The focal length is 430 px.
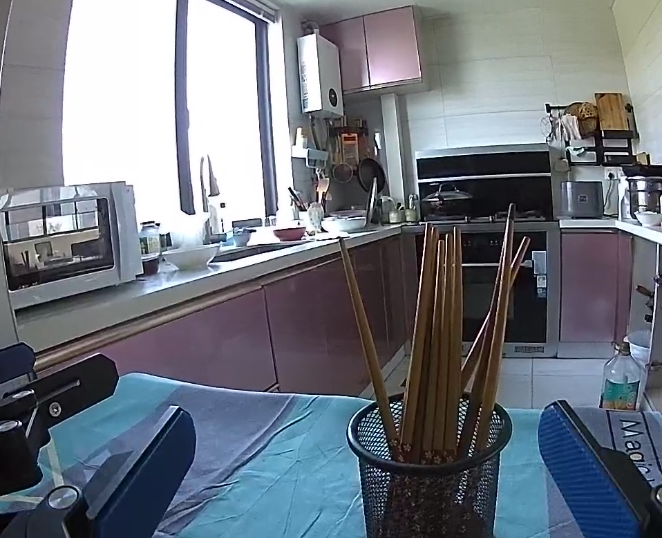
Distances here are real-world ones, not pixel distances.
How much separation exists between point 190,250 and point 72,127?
69.1cm

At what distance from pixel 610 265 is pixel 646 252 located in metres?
0.43

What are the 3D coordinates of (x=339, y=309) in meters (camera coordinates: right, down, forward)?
(0.035, 0.163, 1.715)

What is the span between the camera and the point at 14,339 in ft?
1.56

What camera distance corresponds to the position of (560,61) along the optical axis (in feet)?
7.55

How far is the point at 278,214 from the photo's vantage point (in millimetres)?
2484

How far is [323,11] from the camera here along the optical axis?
249.2 cm

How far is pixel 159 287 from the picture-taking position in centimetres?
90.9

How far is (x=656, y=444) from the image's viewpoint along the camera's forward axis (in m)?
0.26

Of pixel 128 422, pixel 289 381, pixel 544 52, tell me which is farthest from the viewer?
pixel 544 52

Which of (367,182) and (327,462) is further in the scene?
(367,182)

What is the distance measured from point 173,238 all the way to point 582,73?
264.2 centimetres

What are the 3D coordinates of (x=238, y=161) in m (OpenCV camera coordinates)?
(-0.513, -0.593, 2.260)

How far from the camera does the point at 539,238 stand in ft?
6.79

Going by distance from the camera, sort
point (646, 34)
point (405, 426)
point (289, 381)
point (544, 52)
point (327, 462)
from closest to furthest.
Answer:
point (405, 426) < point (327, 462) < point (289, 381) < point (646, 34) < point (544, 52)

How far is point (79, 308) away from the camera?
715 mm

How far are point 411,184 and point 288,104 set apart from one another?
39.75 inches

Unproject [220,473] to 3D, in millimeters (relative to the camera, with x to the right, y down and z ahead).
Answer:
(-99, 176, 331)

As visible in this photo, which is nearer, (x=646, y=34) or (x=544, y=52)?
(x=646, y=34)

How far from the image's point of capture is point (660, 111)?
1.63 meters

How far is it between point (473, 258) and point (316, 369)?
1216 millimetres

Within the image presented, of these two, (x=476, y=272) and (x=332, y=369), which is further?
(x=476, y=272)

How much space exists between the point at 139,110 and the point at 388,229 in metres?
1.34
